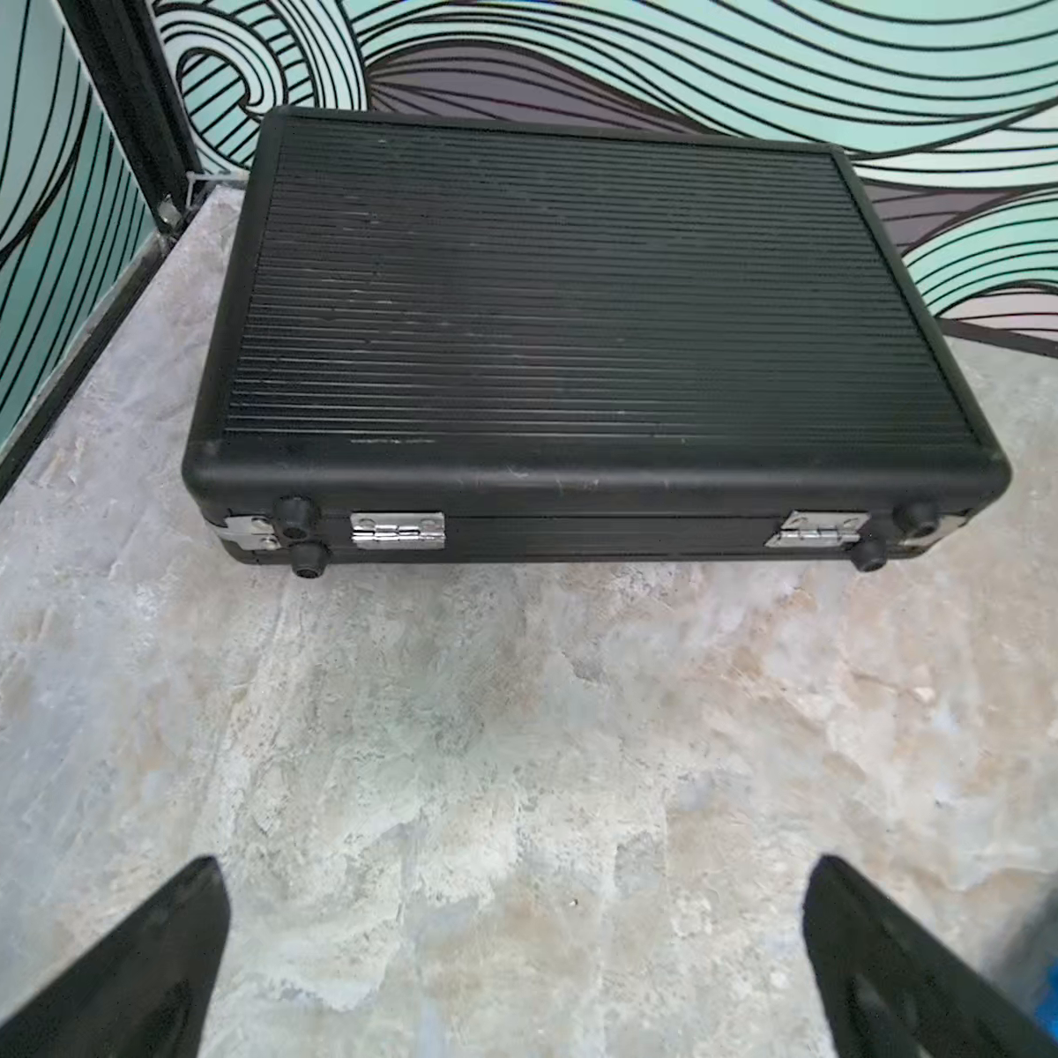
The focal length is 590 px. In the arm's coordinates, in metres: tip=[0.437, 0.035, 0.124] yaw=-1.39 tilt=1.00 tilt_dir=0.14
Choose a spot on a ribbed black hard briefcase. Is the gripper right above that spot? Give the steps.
Ribbed black hard briefcase: at (577, 321)
Going straight down, the gripper lands at: (490, 896)
Gap right in the picture ≈ 0.029 m
Gap up in the picture ≈ 0.185 m
Picture right, in the arm's axes = (cos(yaw), sin(yaw)) = (cos(-1.39), sin(-1.39)) = (0.180, -0.984)
Picture up, in the arm's axes = (-sin(yaw), cos(yaw)) = (0.984, 0.180)
Move = gap right × picture right + gap up × picture up = 0.029 × (0.180, -0.984) + 0.185 × (0.984, 0.180) = (0.187, 0.005) m
Goal = tip + move = (0.437, 0.035) + (0.187, 0.005) = (0.624, 0.040) m
Distance to move = √(0.187² + 0.005²) = 0.187 m
Lined up (within 0.02 m)? 0.187 ≥ 0.02, so no
